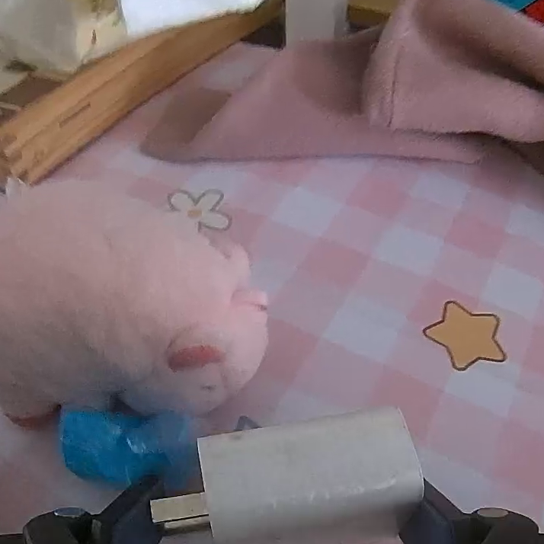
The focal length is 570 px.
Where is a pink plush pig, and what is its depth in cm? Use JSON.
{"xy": [115, 317], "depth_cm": 16.0}
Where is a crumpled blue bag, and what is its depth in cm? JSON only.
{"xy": [115, 443], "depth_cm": 16.9}
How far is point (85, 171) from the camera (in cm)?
29.2
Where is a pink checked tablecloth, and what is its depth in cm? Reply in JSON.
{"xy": [450, 241], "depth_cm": 25.6}
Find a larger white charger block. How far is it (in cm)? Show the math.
Location: (313, 488)
Opposite edges: (152, 513), (421, 470)
Span in the image = sqrt((421 - 152)^2 + (513 - 470)^2) = 272 px
True span ≈ 5.7 cm
Distance from the camera = focal length * true span / span in the image = 570 * 5.7 / 272 = 11.9 cm
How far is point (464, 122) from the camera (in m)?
0.252
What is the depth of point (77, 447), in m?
0.171
